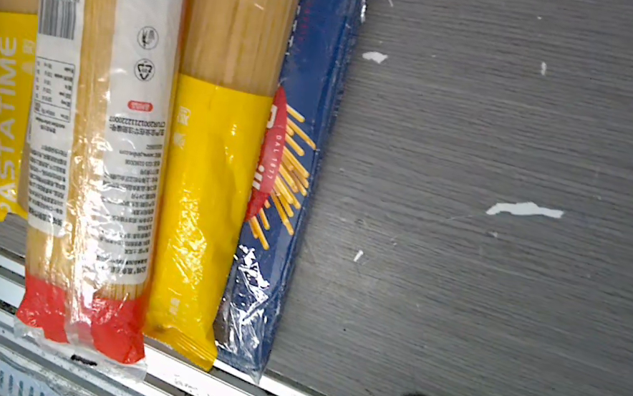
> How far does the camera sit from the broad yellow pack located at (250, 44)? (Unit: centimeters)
24.5 cm
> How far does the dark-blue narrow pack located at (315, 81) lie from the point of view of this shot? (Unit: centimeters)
27.2 cm
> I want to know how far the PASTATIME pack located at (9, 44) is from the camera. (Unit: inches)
11.1 in
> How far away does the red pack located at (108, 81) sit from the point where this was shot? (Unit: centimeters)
22.5 cm
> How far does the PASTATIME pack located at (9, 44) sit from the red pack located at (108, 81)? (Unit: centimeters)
12.4 cm
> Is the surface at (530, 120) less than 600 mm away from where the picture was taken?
yes
